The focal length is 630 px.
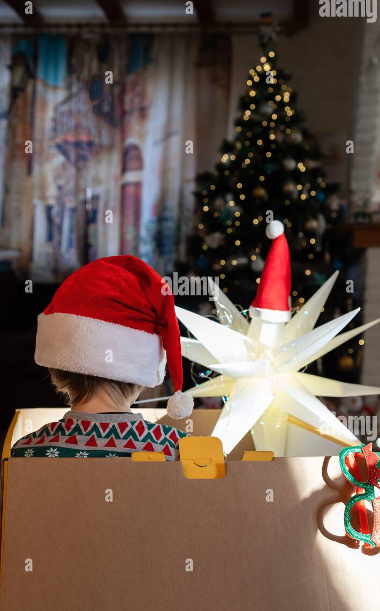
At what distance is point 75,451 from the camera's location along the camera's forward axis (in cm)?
83

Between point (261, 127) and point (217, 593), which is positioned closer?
point (217, 593)

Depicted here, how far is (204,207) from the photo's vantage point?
417cm

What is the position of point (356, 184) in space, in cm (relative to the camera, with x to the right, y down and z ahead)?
(99, -72, 379)

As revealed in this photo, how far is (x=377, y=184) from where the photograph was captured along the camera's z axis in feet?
16.1

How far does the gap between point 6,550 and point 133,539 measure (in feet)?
0.39

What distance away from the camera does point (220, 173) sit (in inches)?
160

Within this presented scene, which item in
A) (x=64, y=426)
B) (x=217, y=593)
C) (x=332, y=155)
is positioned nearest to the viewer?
(x=217, y=593)

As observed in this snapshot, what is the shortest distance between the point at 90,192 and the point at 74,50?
1.16 meters

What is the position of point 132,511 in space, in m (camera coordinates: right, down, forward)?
(-0.05, 0.19, 0.60)

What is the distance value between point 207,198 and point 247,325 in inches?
127

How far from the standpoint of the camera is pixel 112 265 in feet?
2.84

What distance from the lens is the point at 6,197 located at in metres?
5.22

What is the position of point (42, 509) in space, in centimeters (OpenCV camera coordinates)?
(-14, 19, 60)

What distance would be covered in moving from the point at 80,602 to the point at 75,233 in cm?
466

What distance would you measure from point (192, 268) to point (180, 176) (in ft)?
2.89

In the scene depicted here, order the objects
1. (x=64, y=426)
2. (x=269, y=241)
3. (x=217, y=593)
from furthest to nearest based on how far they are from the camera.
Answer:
(x=269, y=241) → (x=64, y=426) → (x=217, y=593)

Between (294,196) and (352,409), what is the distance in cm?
129

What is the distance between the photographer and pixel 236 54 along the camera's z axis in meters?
4.95

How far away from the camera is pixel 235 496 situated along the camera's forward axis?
0.60m

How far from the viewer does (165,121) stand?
5031 millimetres

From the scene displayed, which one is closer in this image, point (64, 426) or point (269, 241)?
point (64, 426)

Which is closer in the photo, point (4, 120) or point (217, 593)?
point (217, 593)
